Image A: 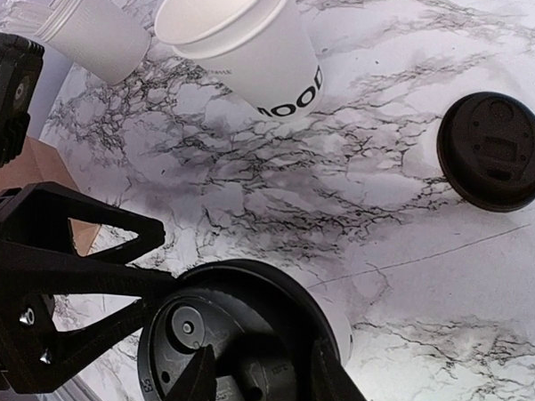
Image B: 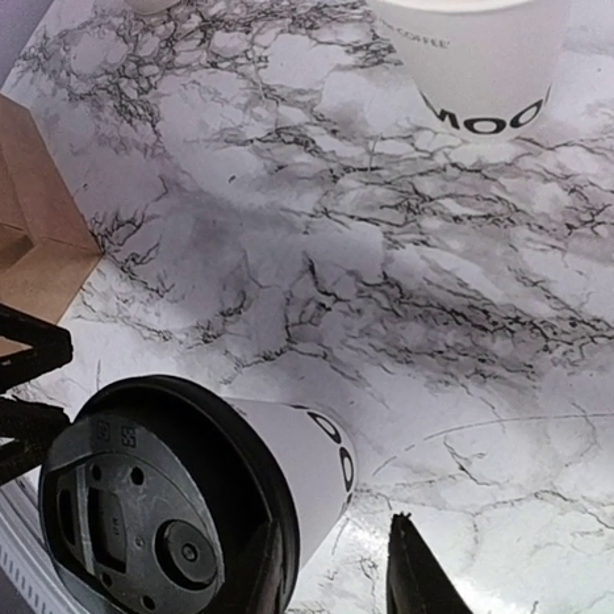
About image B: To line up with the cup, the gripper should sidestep right.
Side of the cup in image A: left.
